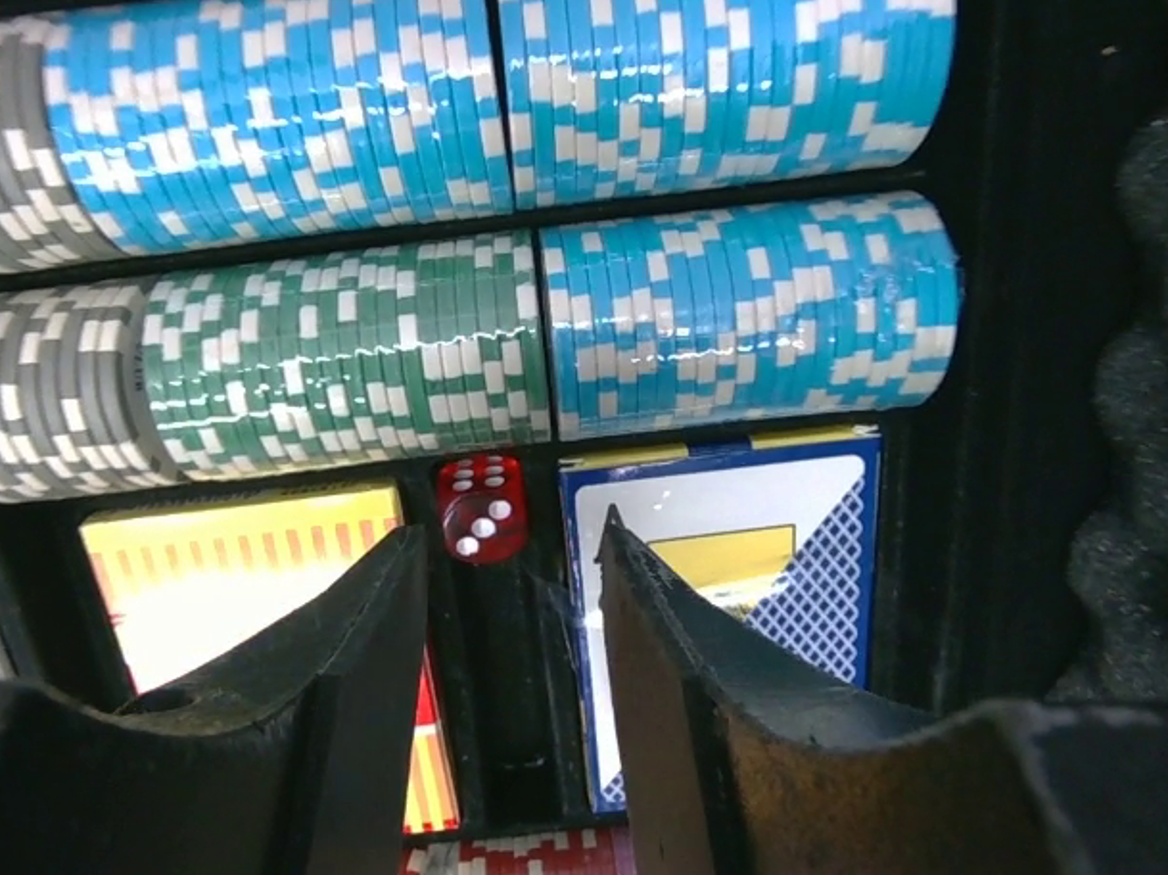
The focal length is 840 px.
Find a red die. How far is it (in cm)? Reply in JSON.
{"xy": [478, 482], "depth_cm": 17.0}
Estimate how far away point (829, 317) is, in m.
0.138
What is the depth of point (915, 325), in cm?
13.8
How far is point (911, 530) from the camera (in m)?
0.172
